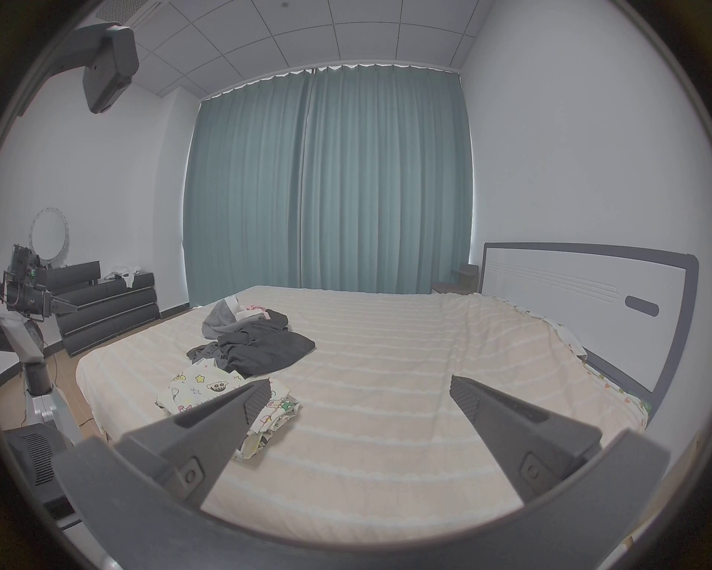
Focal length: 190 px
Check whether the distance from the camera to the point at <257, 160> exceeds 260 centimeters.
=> Nope
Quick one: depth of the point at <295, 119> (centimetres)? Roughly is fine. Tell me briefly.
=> Around 157 centimeters.
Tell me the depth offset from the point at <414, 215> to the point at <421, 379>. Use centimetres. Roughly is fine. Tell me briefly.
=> -122 centimeters.
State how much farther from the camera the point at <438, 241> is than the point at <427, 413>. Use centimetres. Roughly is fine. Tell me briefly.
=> The point at <438, 241> is 138 centimeters farther back.
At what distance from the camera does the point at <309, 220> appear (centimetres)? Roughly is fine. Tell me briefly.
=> I'd estimate 179 centimeters.
